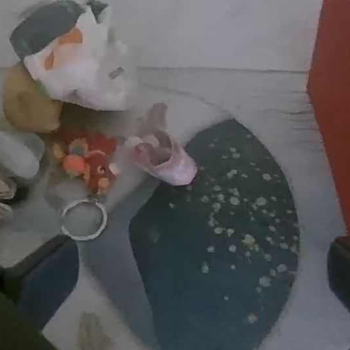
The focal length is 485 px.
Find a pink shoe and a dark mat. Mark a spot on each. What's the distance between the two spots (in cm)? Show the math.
Pink shoe: pixel (164, 158), depth ≈ 30.1 cm
Dark mat: pixel (216, 246), depth ≈ 27.6 cm
Difference across the image ≈ 5.9 cm
Depth difference = 30.1 − 27.6 = 2.5 cm
Straight-line distance = √(difference across the image² + depth difference²) = √(5.9² + 2.5²) = 6.4 cm
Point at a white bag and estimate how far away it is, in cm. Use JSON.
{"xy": [79, 71], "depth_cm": 29.5}
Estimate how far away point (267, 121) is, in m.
0.345
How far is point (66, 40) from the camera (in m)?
0.303
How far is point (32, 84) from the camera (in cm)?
30.2
